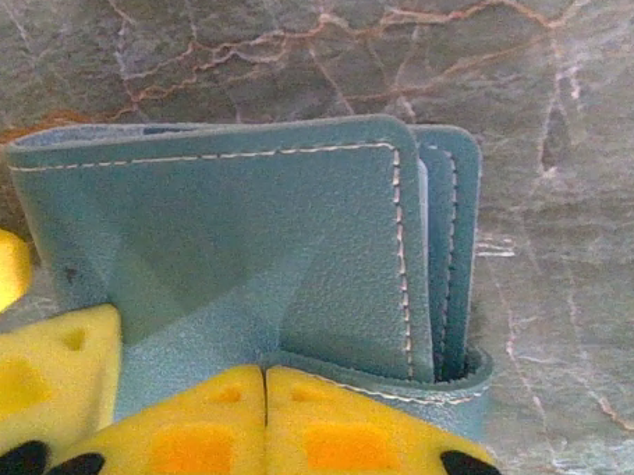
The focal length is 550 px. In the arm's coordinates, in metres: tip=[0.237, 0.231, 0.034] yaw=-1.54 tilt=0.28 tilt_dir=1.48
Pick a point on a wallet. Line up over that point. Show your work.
Wallet: at (305, 245)
Spot straight below the gripper: (299, 318)
Offset right in the image ≈ 0.005 m
Offset up in the image ≈ 0.028 m
Image right, in the arm's axes = (cos(yaw), sin(yaw)) = (cos(-1.54), sin(-1.54)) = (0.031, -1.000)
Image up, in the arm's axes = (-sin(yaw), cos(yaw)) = (1.000, 0.031)
Move = offset right × image right + offset up × image up = 0.005 × (0.031, -1.000) + 0.028 × (1.000, 0.031) = (0.028, -0.004) m
Target = tip + move = (0.237, 0.231) + (0.028, -0.004) = (0.265, 0.227) m
Distance to move = √(0.028² + (-0.004)²) = 0.028 m
Already lined up (within 0.02 m)? 0.028 ≥ 0.02, so no
